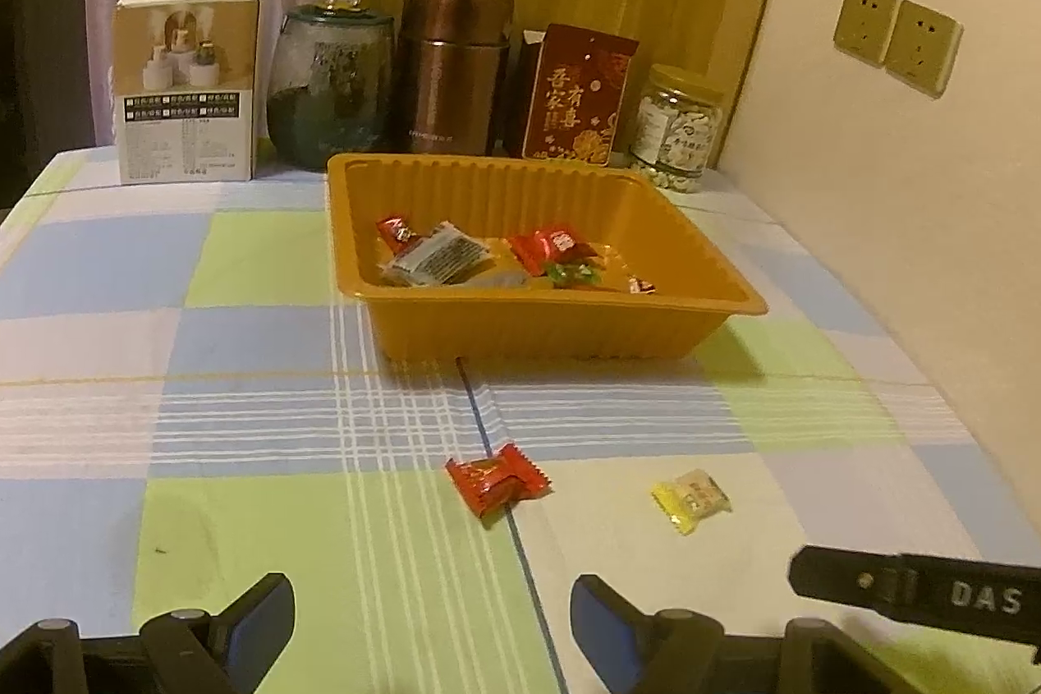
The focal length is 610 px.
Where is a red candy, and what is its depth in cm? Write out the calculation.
Position in the image: (497, 480)
Opposite edges: (490, 456), (511, 507)
Size in the image = sqrt((511 - 490)^2 + (507 - 456)^2) = 55 px
True size: about 2.8 cm
Depth = focal length * true size / size in the image = 610 * 2.8 / 55 = 31.1 cm
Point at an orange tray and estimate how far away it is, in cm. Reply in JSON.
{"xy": [538, 332], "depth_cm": 35.3}
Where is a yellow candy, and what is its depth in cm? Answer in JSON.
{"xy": [691, 498], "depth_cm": 29.9}
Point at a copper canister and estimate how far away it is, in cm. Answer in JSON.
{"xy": [451, 73], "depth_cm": 51.4}
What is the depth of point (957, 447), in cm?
38.2
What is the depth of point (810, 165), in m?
0.57
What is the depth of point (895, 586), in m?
0.14
